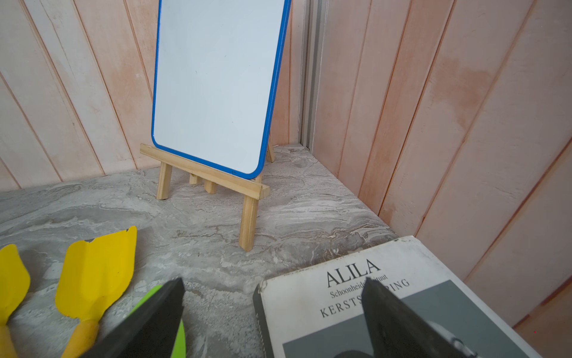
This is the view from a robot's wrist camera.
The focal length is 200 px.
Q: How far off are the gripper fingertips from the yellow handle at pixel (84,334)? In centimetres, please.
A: About 19.9 centimetres straight-line.
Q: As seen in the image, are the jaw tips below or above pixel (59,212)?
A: The jaw tips appear below pixel (59,212) in the image.
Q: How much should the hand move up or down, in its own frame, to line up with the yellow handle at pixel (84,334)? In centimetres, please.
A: The gripper should go 10.4 centimetres down.
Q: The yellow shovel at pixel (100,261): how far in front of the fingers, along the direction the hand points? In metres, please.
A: I'd say 0.102 metres.
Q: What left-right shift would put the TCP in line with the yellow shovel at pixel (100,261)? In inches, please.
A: From here, 8.0 inches to the left.
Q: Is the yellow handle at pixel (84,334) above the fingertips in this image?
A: No.
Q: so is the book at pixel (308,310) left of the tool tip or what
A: No
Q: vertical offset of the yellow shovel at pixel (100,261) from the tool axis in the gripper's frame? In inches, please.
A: Move the gripper 3.9 inches down.
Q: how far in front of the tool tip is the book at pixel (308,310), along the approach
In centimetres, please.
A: Around 3.9 centimetres forward.
